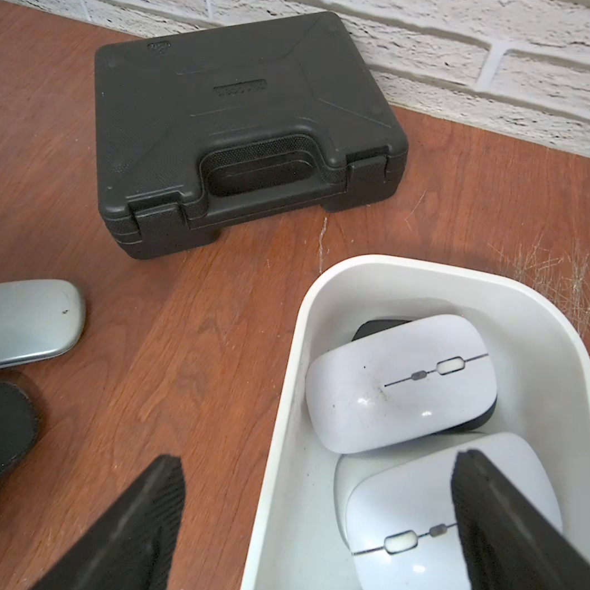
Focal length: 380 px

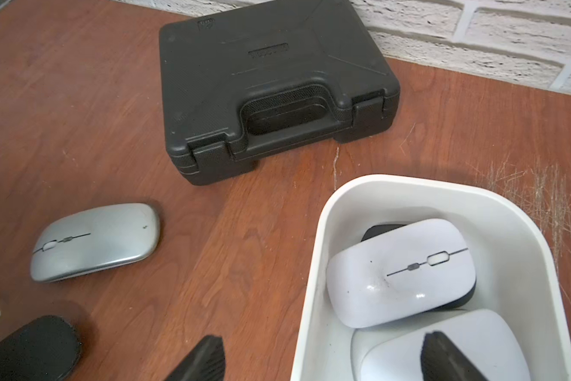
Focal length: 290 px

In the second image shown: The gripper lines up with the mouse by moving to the left.
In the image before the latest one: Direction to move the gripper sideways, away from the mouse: left.
